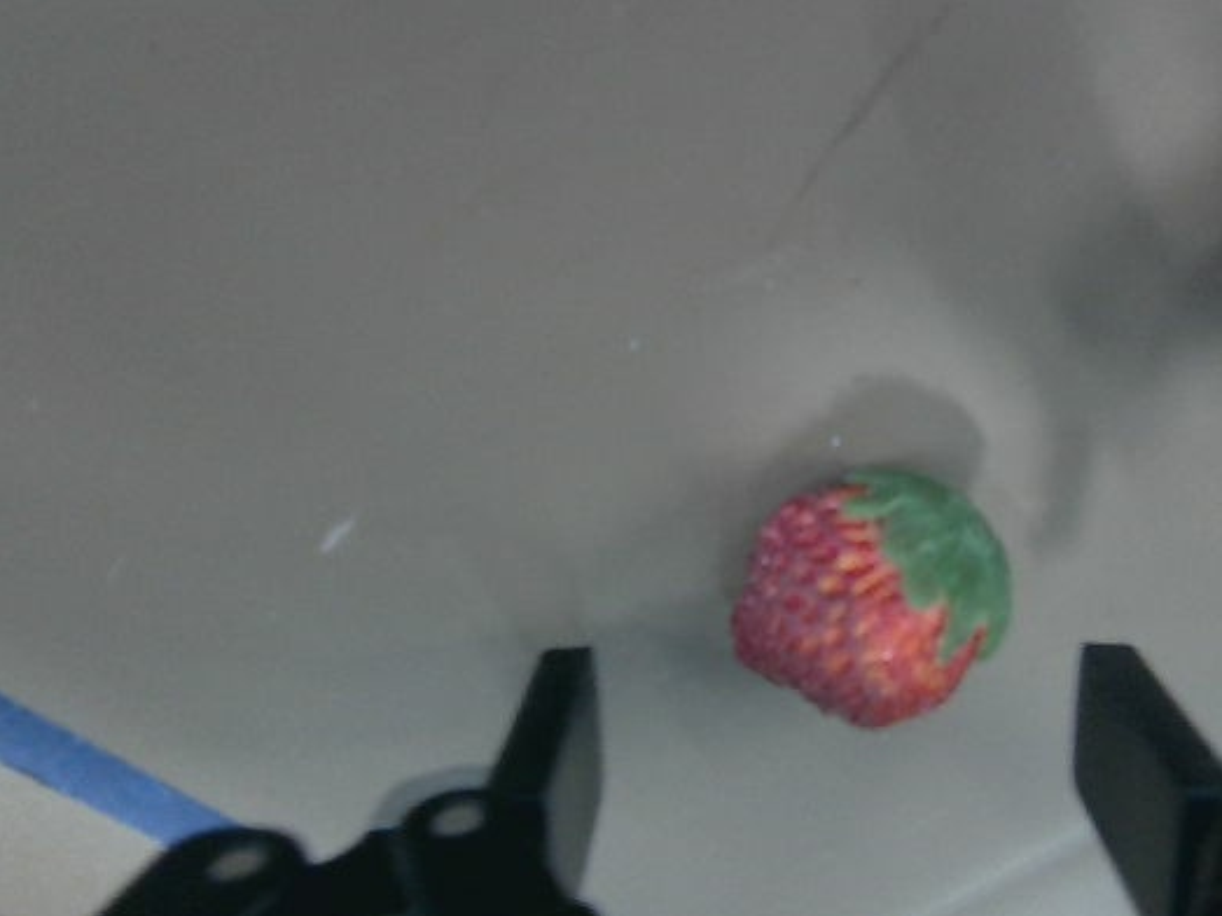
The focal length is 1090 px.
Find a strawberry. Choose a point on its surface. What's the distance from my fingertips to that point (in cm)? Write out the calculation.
Where the fingertips would meet: pixel (839, 689), depth ≈ 15.9 cm
Strawberry: pixel (879, 590), depth ≈ 12.9 cm
Forward = object depth − fingertip depth = 12.9 − 15.9 = -3.0 cm
Right of the fingertips ≈ 0.3 cm
Down from the fingertips ≈ -1.9 cm
Straight-line distance = √(forward² + right² + down²) = √((-3.0)² + 0.3² + (-1.9)²) = 3.6 cm
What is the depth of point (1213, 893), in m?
0.09
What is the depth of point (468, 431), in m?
0.13
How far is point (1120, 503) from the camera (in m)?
0.17
